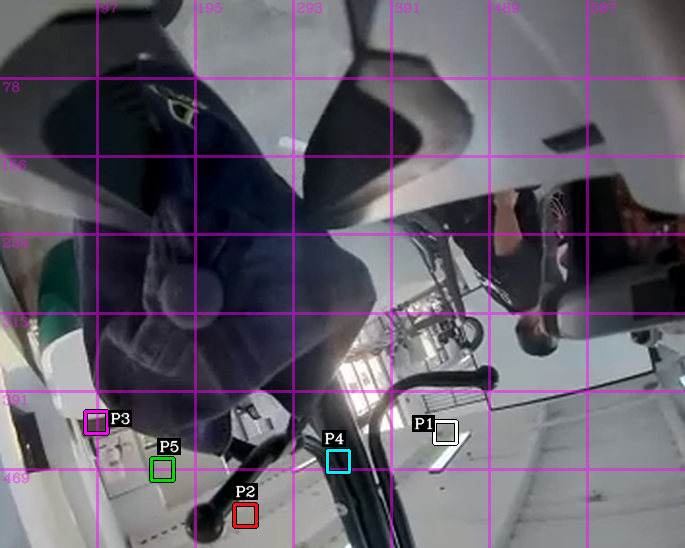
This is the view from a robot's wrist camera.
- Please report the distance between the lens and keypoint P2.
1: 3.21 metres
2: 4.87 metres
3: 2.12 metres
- 1
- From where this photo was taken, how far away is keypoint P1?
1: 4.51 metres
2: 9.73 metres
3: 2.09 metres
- 1
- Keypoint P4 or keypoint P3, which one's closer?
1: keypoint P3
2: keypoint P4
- 2
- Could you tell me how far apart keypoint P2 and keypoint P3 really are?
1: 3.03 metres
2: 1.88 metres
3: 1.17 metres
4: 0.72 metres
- 1
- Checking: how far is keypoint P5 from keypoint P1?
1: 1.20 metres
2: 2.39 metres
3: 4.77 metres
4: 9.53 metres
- 3
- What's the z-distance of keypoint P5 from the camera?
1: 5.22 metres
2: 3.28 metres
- 2
